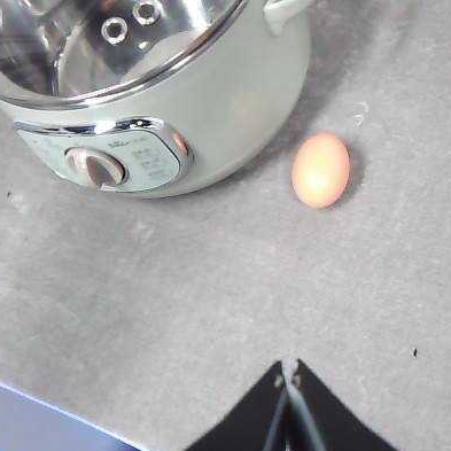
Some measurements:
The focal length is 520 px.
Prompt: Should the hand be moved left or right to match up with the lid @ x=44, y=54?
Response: left

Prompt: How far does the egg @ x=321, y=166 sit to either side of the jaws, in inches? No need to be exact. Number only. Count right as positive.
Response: 1

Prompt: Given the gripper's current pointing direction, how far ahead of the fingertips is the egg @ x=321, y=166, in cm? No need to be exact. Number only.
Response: 27

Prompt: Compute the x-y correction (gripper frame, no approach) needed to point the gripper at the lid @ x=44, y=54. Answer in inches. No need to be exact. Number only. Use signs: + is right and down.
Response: (-8, -3)

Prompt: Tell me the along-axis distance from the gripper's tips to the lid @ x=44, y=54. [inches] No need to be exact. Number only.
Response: 14

